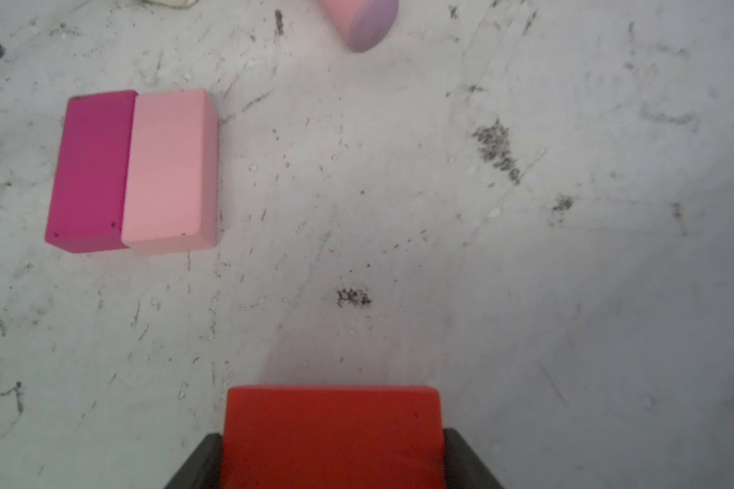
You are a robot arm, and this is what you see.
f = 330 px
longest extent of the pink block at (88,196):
6cm
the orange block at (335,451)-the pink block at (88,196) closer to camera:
The orange block
